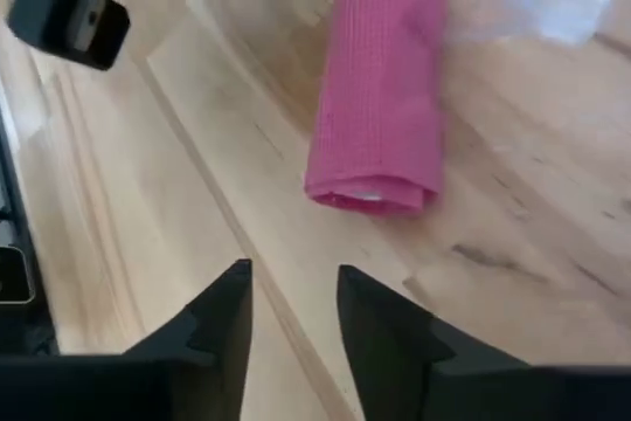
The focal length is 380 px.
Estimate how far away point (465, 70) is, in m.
0.15
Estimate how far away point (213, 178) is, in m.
0.20
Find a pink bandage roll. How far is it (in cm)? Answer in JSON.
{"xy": [375, 153], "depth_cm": 12.2}
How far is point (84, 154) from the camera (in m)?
0.26
